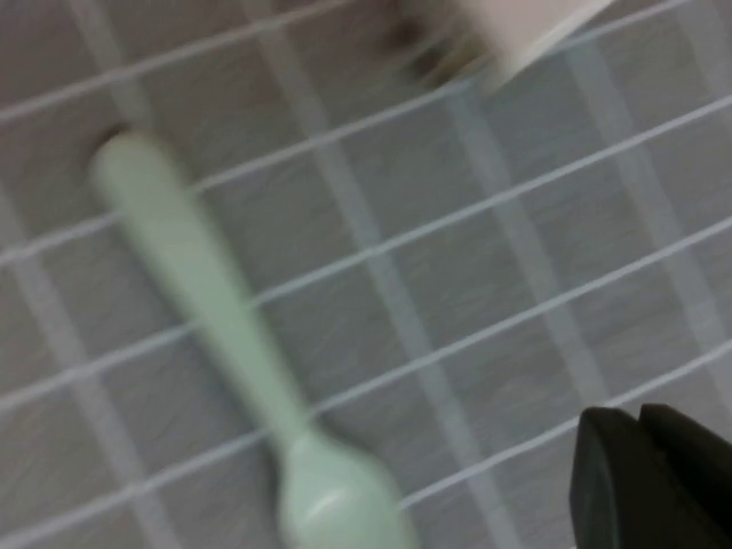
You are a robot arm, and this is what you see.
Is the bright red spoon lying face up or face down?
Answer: The spoon isn't red; it's a pale green.
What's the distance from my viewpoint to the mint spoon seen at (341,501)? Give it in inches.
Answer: 8.7
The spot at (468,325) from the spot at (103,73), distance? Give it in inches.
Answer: 5.6
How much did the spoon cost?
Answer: I can't tell its price from the photo.
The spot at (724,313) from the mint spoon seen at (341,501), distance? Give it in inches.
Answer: 5.9
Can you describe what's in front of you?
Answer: I see a blurry view of a grey surface crossed by a grid of pale lines, with a pale green spoon on the left. Part of a light-coloured object shows at the top edge, and a dark gripper tip is in the lower right corner.
